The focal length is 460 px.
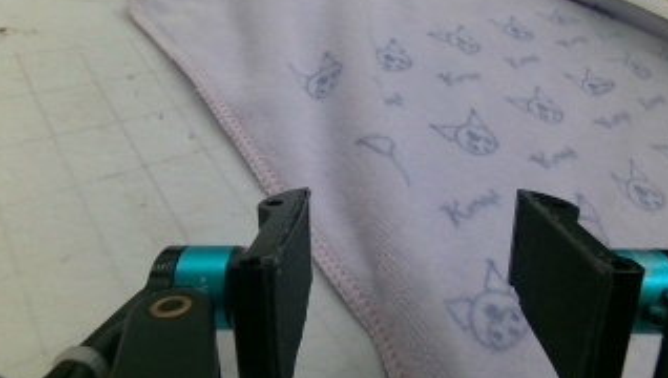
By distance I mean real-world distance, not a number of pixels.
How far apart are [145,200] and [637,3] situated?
428 mm

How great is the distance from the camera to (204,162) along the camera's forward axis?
15.7 centimetres

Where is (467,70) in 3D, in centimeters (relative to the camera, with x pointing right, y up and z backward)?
(6.8, 6.0, -22.8)

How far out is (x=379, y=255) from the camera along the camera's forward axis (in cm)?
14.4

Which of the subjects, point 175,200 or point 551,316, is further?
point 175,200

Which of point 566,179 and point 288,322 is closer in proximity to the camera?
point 288,322

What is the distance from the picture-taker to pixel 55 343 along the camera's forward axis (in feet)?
0.358

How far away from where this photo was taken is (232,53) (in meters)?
0.205

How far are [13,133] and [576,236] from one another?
0.163m

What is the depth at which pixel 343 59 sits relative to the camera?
21.6 centimetres

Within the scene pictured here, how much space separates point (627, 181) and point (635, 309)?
15.6 centimetres

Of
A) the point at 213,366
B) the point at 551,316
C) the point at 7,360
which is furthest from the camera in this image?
the point at 7,360

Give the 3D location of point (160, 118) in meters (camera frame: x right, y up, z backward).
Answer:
(-0.061, 0.025, -0.168)

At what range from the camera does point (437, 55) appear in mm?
231

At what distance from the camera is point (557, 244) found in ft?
0.258

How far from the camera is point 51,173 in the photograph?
0.469ft

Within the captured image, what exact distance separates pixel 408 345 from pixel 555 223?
61mm
